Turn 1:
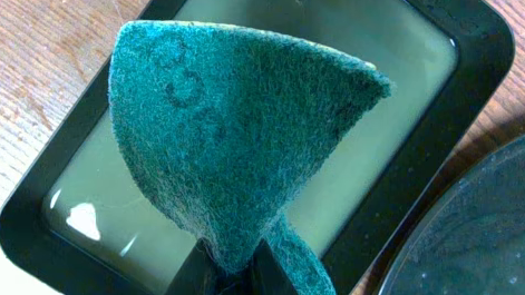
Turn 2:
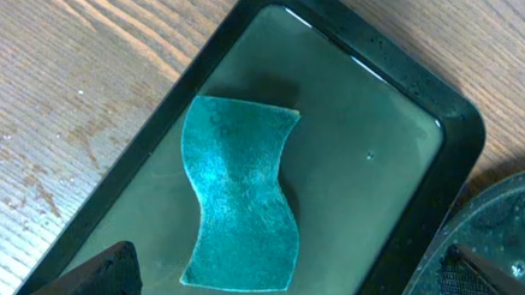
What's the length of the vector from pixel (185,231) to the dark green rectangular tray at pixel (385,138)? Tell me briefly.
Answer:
~15.5 cm
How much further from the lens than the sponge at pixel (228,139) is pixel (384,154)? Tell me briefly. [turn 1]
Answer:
Just about 18.1 cm.
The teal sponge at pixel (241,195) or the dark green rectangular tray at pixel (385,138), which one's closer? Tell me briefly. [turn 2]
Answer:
The teal sponge is nearer the lens.
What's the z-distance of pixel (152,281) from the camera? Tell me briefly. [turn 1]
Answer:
Close to 23.6 cm.
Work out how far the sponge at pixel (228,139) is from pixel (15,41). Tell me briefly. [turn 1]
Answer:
About 20.4 cm apart.
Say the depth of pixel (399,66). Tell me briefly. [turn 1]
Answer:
I'd say 25.0 cm.
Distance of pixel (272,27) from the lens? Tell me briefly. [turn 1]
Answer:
23.0 cm or so.
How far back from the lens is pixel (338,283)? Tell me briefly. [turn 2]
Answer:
Estimated at 27.5 cm.
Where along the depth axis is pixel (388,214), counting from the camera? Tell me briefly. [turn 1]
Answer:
About 23.7 cm.
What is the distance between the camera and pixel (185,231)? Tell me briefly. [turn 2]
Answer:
Estimated at 26.3 cm.
